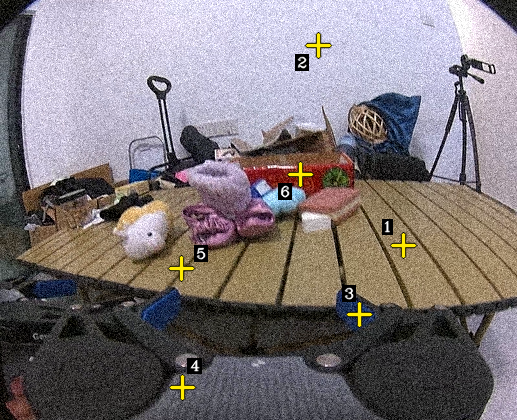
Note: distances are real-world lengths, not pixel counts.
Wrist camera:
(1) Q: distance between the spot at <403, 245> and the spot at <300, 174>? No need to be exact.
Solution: 279 mm.
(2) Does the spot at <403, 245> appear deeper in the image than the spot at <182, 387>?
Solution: Yep.
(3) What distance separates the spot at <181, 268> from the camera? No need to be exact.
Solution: 280 mm.
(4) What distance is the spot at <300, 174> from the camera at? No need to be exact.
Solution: 492 mm.
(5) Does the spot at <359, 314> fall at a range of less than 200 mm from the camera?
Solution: Yep.
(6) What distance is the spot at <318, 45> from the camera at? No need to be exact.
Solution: 948 mm.
